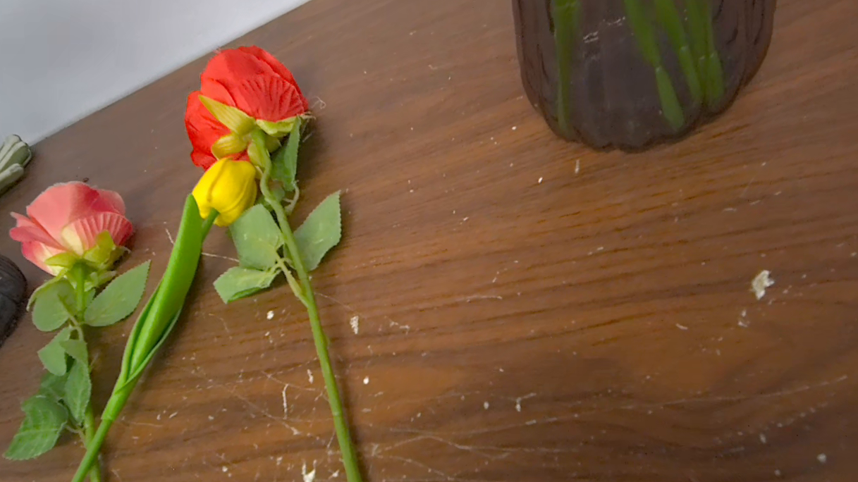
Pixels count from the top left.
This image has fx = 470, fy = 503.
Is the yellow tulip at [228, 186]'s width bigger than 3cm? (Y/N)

Y

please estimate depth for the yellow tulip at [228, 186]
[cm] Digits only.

31.3

